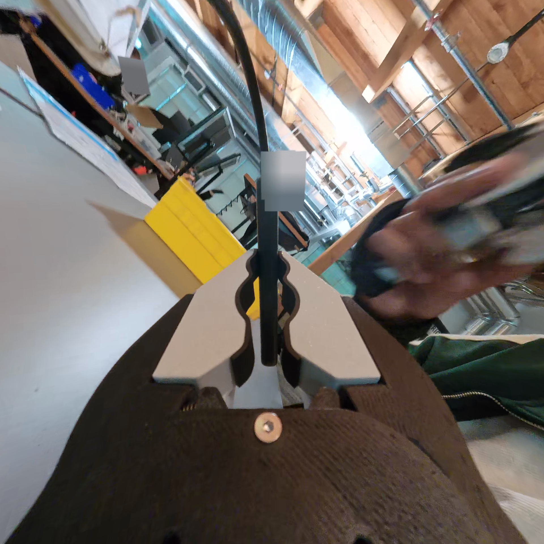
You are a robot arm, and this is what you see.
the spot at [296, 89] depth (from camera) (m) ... 3.92
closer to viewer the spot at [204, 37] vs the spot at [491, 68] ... spot at [491, 68]
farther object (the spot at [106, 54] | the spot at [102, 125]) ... spot at [102, 125]
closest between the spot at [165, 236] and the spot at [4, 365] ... spot at [4, 365]
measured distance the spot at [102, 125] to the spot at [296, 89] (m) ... 3.34
